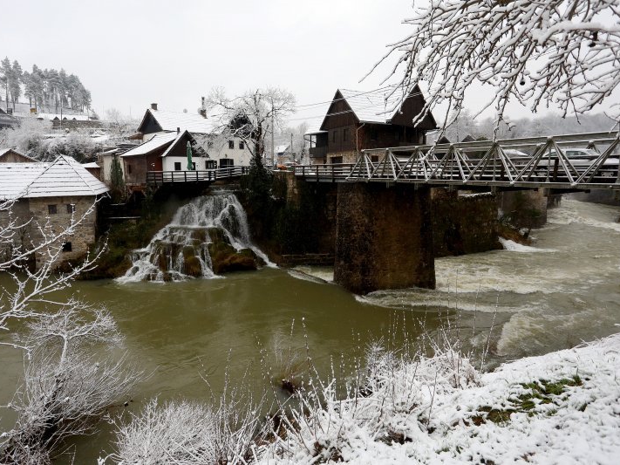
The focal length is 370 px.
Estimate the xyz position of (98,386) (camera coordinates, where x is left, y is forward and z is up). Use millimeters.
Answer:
(4995, 8647, -3633)

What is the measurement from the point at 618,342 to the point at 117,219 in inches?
994

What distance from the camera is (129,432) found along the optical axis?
748cm

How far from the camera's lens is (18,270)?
21.6 metres

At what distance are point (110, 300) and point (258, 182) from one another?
1165cm

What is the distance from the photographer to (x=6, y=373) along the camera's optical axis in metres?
10.9

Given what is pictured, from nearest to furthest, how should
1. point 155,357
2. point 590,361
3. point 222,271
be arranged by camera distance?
point 590,361, point 155,357, point 222,271

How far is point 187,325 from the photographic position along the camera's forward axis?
48.0 ft

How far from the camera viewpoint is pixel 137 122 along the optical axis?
70946 millimetres

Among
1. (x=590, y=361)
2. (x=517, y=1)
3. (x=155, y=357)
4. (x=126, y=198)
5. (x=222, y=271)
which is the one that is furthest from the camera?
(x=126, y=198)

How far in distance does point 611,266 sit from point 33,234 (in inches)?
1392

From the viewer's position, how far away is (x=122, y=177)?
26968mm

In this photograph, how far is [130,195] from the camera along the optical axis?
25.7m

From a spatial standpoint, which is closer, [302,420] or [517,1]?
[517,1]

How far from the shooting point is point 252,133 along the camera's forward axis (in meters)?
31.4

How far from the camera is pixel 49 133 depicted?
57.7 metres

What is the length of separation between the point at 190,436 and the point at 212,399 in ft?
10.8

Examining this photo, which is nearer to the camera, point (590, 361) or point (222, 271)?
point (590, 361)

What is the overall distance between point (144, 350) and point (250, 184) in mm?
14571

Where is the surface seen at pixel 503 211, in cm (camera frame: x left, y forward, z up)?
(-1806, 3419, 195)

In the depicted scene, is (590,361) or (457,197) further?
(457,197)

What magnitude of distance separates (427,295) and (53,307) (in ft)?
55.7

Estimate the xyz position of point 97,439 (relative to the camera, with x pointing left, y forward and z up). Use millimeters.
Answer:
(4614, 7922, -4482)
